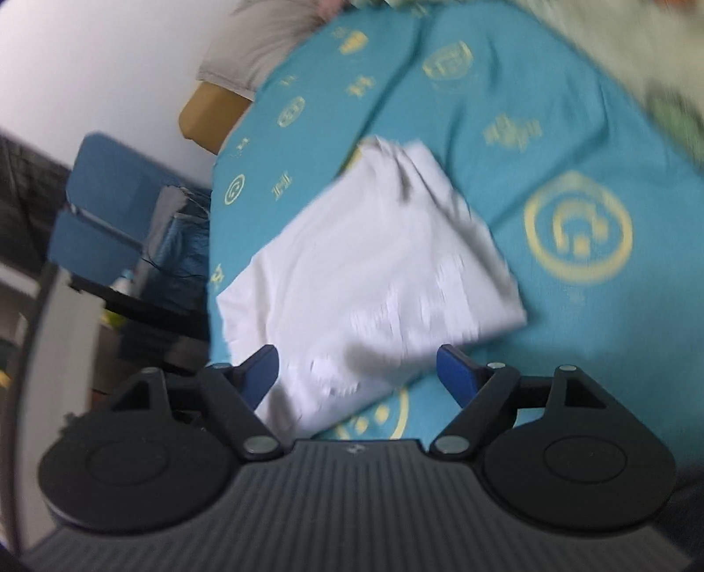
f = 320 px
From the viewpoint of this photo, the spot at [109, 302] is 69.0 cm away.
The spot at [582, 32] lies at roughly 18.6 cm from the camera.
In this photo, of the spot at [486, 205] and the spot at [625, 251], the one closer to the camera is the spot at [625, 251].
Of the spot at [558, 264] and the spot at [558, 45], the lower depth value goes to the spot at [558, 264].
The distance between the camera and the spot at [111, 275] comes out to 125.3 cm.
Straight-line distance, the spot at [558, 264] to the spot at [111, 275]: 169.4 cm.
